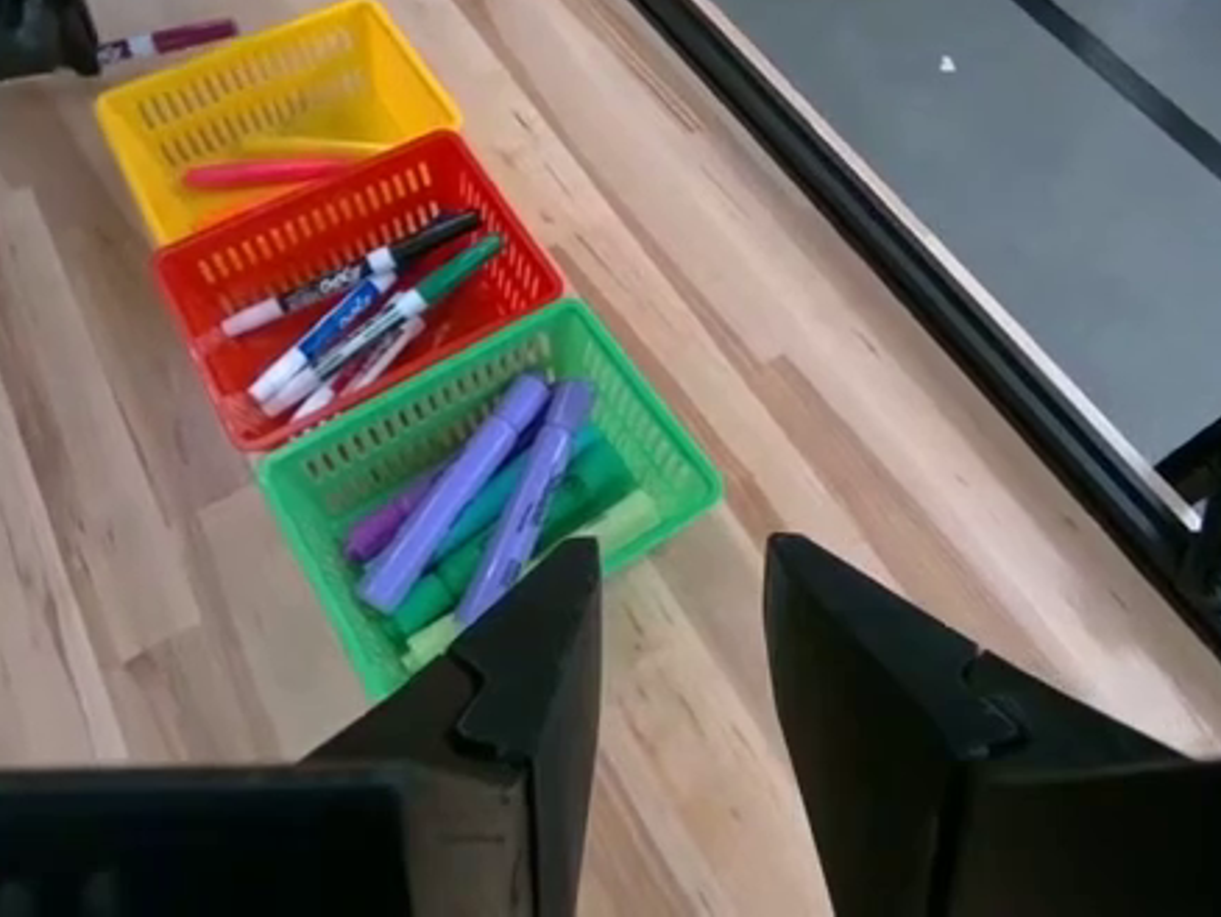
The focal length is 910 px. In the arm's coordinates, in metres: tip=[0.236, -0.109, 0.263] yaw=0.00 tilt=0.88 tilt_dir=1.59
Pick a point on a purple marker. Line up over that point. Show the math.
Purple marker: pixel (394, 572)
Where the gripper would land: (648, 815)
Error right in the image ≈ -0.099 m
Error up in the image ≈ 0.084 m
Image right, in the arm's axes = (cos(yaw), sin(yaw)) = (cos(0.00), sin(0.00)) = (1.000, 0.000)
Image up, in the arm's axes = (-sin(yaw), cos(yaw)) = (0.000, 1.000)
Move = error right * image right + error up * image up = -0.099 * (1.000, 0.000) + 0.084 * (0.000, 1.000) = (-0.099, 0.084) m
Target = tip + move = (0.236, -0.109) + (-0.099, 0.084) = (0.137, -0.025) m
Distance to move = sqrt((-0.099)^2 + 0.084^2) = 0.130 m
Lined up before moving (within 0.02 m)? 0.130 >= 0.02, so no
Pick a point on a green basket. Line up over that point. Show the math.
Green basket: pixel (361, 455)
Where the gripper would land: (648, 815)
Error right in the image ≈ -0.118 m
Error up in the image ≈ 0.135 m
Image right, in the arm's axes = (cos(yaw), sin(yaw)) = (cos(0.00), sin(0.00)) = (1.000, 0.000)
Image up, in the arm's axes = (-sin(yaw), cos(yaw)) = (0.000, 1.000)
Move = error right * image right + error up * image up = -0.118 * (1.000, 0.000) + 0.135 * (0.000, 1.000) = (-0.118, 0.135) m
Target = tip + move = (0.236, -0.109) + (-0.118, 0.135) = (0.118, 0.026) m
Distance to move = sqrt((-0.118)^2 + 0.135^2) = 0.179 m
Lined up before moving (within 0.02 m)? 0.179 >= 0.02, so no
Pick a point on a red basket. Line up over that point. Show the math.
Red basket: pixel (299, 235)
Where the gripper would land: (648, 815)
Error right in the image ≈ -0.161 m
Error up in the image ≈ 0.248 m
Image right, in the arm's axes = (cos(yaw), sin(yaw)) = (cos(0.00), sin(0.00)) = (1.000, 0.000)
Image up, in the arm's axes = (-sin(yaw), cos(yaw)) = (0.000, 1.000)
Move = error right * image right + error up * image up = -0.161 * (1.000, 0.000) + 0.248 * (0.000, 1.000) = (-0.161, 0.248) m
Target = tip + move = (0.236, -0.109) + (-0.161, 0.248) = (0.075, 0.139) m
Distance to move = sqrt((-0.161)^2 + 0.248^2) = 0.296 m
Lined up before moving (within 0.02 m)? 0.296 >= 0.02, so no
